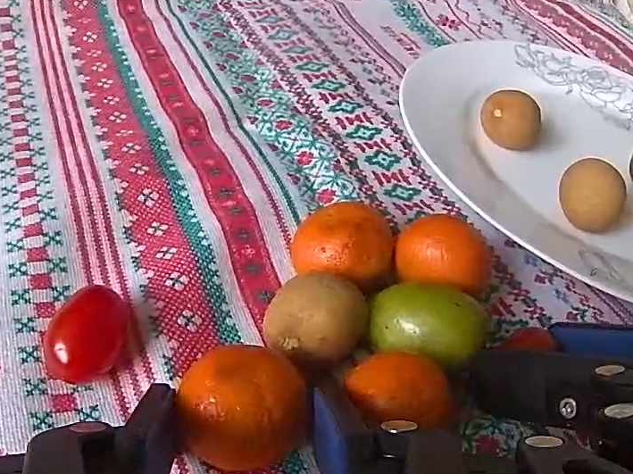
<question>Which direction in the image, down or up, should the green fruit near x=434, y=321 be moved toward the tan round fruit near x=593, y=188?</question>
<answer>Up.</answer>
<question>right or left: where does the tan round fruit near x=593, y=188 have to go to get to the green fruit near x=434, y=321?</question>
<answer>Left.</answer>
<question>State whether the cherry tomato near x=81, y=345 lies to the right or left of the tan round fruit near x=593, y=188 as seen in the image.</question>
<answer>Left.</answer>
